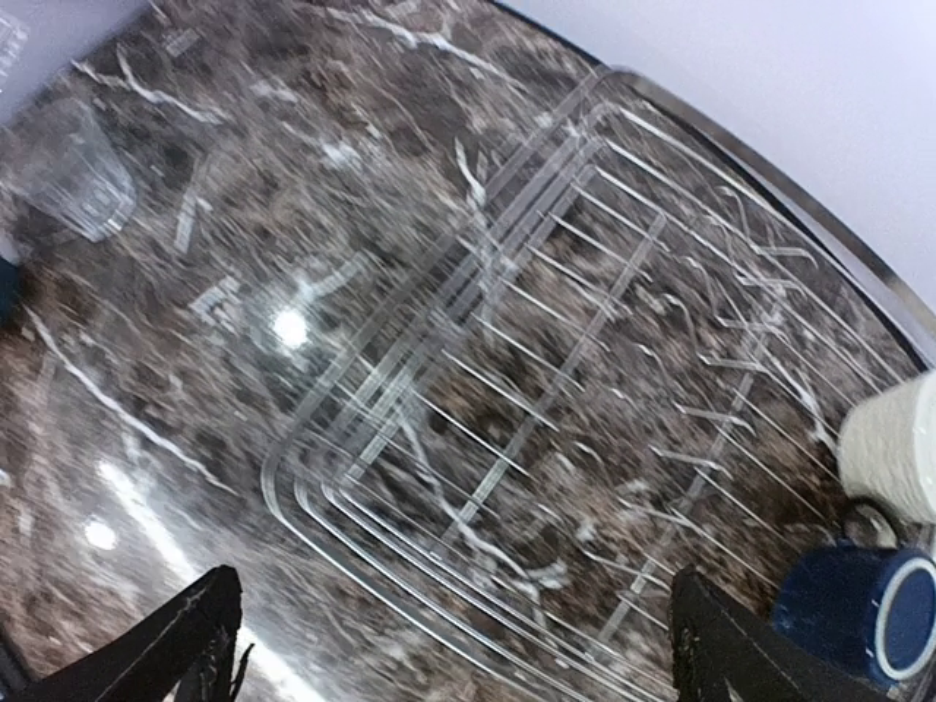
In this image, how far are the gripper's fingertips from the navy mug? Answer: The gap is 25.4 cm.
